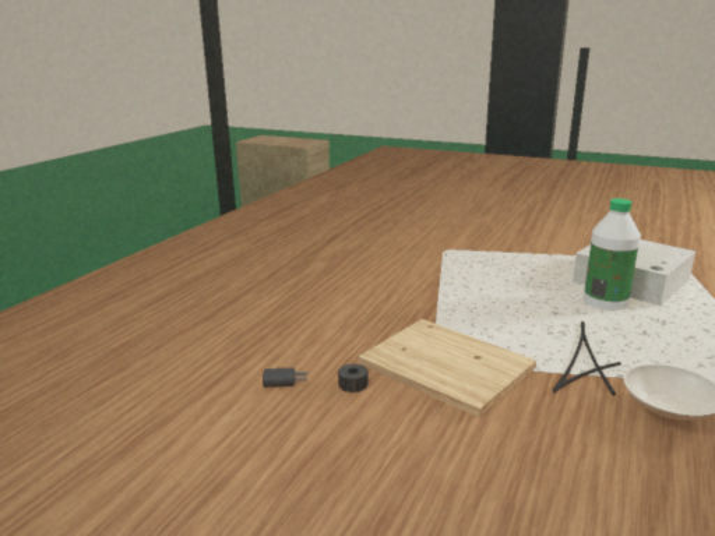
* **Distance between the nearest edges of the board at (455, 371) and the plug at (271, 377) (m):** 0.074 m
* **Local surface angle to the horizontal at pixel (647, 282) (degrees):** 90 deg
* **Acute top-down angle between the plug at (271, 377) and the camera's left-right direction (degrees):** 4 deg
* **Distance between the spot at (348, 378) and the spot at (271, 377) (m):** 0.096 m
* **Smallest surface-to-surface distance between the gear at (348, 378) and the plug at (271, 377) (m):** 0.038 m
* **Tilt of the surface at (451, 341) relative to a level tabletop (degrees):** 0 deg
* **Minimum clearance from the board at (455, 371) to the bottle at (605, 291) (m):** 0.226 m
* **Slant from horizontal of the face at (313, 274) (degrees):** 0 deg
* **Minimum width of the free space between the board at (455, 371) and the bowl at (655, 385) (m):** 0.108 m
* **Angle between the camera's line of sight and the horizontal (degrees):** 22 deg
